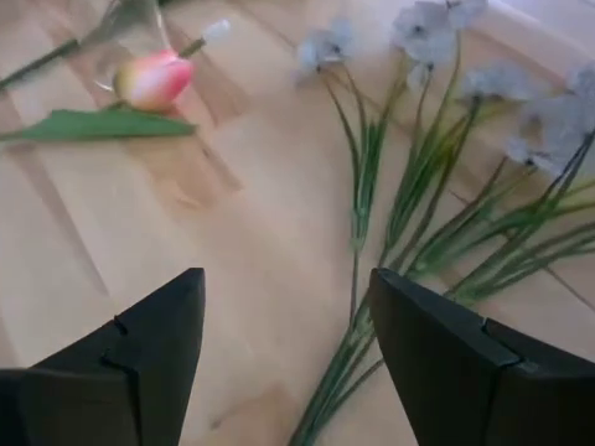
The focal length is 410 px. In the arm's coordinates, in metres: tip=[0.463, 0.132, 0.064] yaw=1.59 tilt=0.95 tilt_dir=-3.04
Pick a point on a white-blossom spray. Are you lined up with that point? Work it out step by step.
White-blossom spray: at (446, 161)
Where the gripper would land if lowered vertically: (301, 359)
Gap right in the picture ≈ 0.087 m
Gap up in the picture ≈ 0.108 m
Picture right, in the arm's axes = (cos(yaw), sin(yaw)) = (cos(1.59), sin(1.59)) = (-0.019, 1.000)
Picture up, in the arm's axes = (-sin(yaw), cos(yaw)) = (-1.000, -0.019)
Move = gap right × picture right + gap up × picture up = 0.087 × (-0.019, 1.000) + 0.108 × (-1.000, -0.019) = (-0.110, 0.085) m
New position = tip + move = (0.463, 0.132) + (-0.110, 0.085) = (0.353, 0.217) m
Length of the move = √((-0.110)² + 0.085²) = 0.139 m
Lined up (within 0.02 m)? 0.139 ≥ 0.02, so no
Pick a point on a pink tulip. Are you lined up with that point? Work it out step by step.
Pink tulip: at (155, 81)
Where the gripper would land if lowered vertically: (301, 359)
Gap right in the picture ≈ -0.075 m
Gap up in the picture ≈ 0.150 m
Picture right, in the arm's axes = (cos(yaw), sin(yaw)) = (cos(1.59), sin(1.59)) = (-0.019, 1.000)
Picture up, in the arm's axes = (-sin(yaw), cos(yaw)) = (-1.000, -0.019)
Move = gap right × picture right + gap up × picture up = -0.075 × (-0.019, 1.000) + 0.150 × (-1.000, -0.019) = (-0.149, -0.078) m
New position = tip + move = (0.463, 0.132) + (-0.149, -0.078) = (0.314, 0.054) m
Length of the move = √((-0.149)² + (-0.078)²) = 0.168 m
Lined up (within 0.02 m)? 0.168 ≥ 0.02, so no
